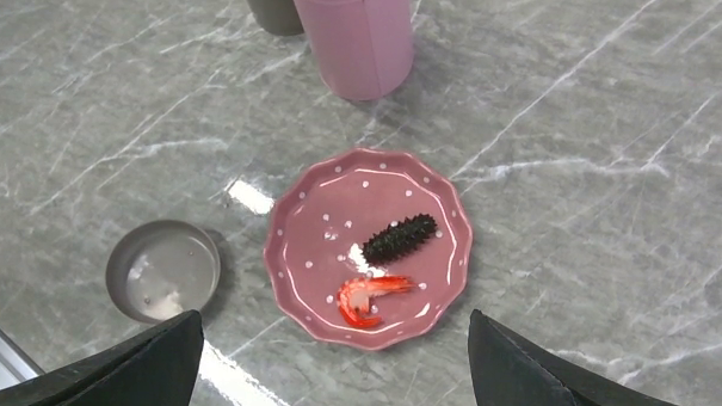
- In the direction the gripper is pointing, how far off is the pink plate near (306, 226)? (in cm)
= 24.9
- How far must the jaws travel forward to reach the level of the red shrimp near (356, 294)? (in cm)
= 17.6
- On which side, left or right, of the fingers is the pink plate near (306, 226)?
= left
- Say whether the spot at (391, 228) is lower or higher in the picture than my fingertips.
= higher
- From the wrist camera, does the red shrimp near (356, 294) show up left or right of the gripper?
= right
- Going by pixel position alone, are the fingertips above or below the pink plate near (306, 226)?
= below
